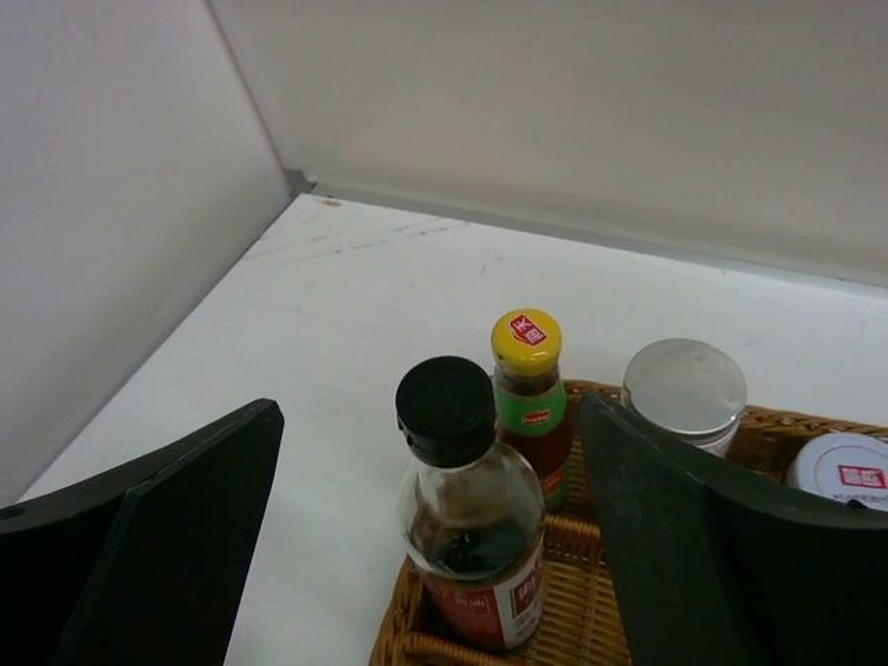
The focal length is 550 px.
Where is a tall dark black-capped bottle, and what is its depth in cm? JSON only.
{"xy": [465, 514], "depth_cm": 20.6}
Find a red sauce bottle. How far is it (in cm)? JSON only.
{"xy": [530, 401], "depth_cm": 27.3}
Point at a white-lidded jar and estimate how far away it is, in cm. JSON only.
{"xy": [847, 469], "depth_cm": 28.2}
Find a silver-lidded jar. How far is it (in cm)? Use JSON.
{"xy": [684, 393], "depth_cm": 26.6}
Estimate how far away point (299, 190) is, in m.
0.79
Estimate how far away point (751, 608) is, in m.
0.07
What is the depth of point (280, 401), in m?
0.51
